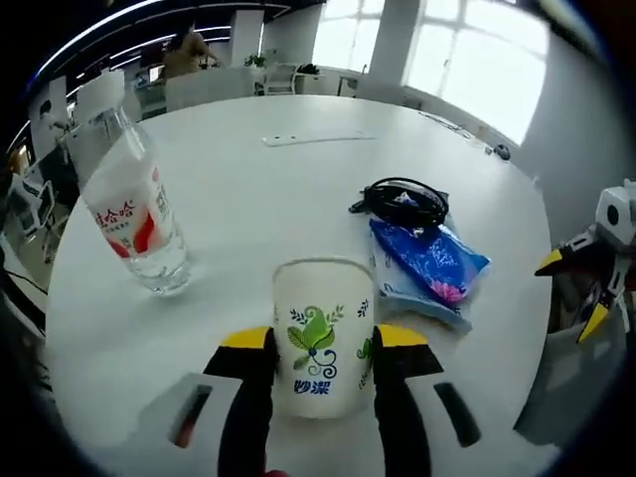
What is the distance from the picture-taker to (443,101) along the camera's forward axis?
1.813 m

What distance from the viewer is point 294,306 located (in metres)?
0.094

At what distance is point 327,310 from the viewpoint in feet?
0.297

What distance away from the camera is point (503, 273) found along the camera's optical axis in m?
0.227

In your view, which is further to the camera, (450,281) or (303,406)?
(450,281)

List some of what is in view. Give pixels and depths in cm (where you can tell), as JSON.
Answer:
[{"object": "water bottle", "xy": [133, 217]}, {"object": "paper cup", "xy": [321, 333], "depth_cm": 8.7}]

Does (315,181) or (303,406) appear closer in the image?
(303,406)

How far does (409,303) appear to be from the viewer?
151mm

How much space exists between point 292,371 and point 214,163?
328 mm

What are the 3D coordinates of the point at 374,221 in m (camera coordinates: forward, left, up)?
(0.220, -0.053, 0.017)

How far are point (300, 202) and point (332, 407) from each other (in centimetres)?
22.3

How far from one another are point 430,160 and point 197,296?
0.548m

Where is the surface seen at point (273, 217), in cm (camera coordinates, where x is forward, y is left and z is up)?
(23.1, 5.7, 2.2)

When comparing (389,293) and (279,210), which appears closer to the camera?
(389,293)

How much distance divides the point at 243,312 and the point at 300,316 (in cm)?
8.4

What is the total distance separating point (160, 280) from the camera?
0.410 ft

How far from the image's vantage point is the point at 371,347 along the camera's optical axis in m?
0.096

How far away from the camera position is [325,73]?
9.961 ft
